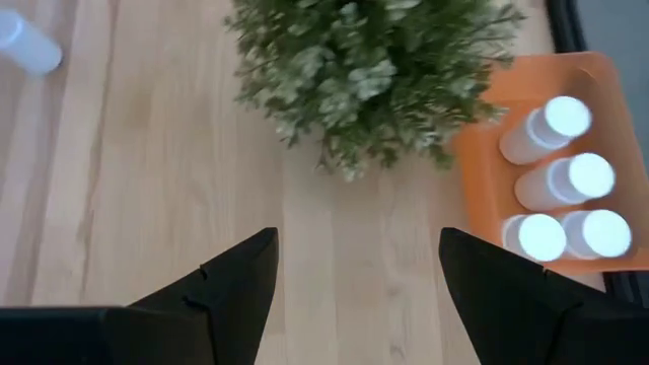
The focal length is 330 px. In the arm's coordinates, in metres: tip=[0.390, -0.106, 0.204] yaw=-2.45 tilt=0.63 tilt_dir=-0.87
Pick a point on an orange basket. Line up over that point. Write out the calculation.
Orange basket: pixel (477, 152)
Going straight down, the gripper lands at: (339, 264)
Error right in the picture ~ 0.126 m
Error up in the picture ~ 0.099 m
Picture right, in the arm's axes = (cos(yaw), sin(yaw)) = (cos(-2.45), sin(-2.45)) = (-0.770, -0.638)
Picture up, in the arm's axes = (-sin(yaw), cos(yaw)) = (0.638, -0.770)
Move = error right * picture right + error up * picture up = 0.126 * (-0.770, -0.638) + 0.099 * (0.638, -0.770) = (-0.034, -0.157) m
Target = tip + move = (0.390, -0.106) + (-0.034, -0.157) = (0.356, -0.263) m
Length of the move = sqrt((-0.034)**2 + (-0.157)**2) = 0.161 m
Lined up to begin with (within 0.02 m)? 0.161 >= 0.02, so no
